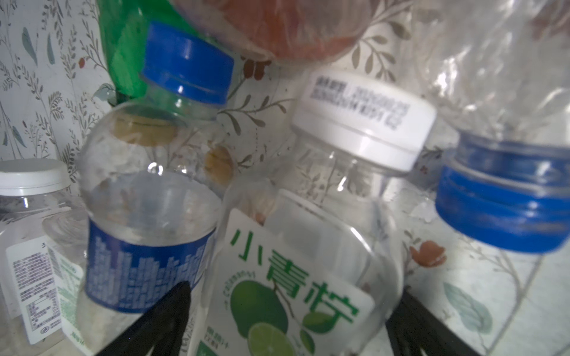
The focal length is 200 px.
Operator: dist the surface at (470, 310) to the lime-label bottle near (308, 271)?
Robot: 7.9 centimetres
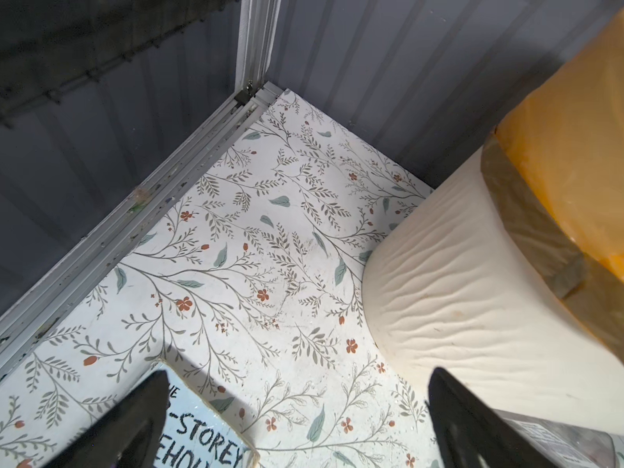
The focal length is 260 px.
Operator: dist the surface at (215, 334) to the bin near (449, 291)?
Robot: 24.0 centimetres
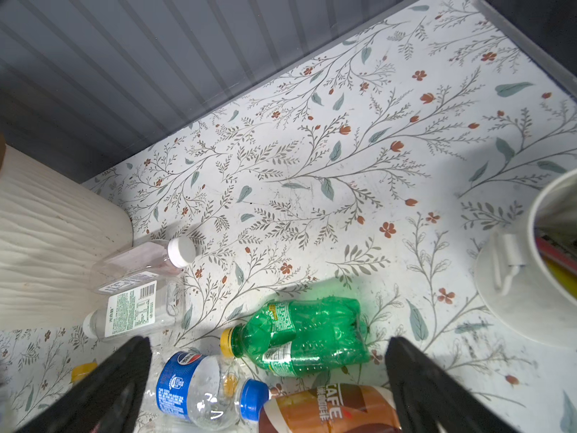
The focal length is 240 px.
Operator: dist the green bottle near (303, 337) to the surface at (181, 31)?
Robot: 45.6 centimetres
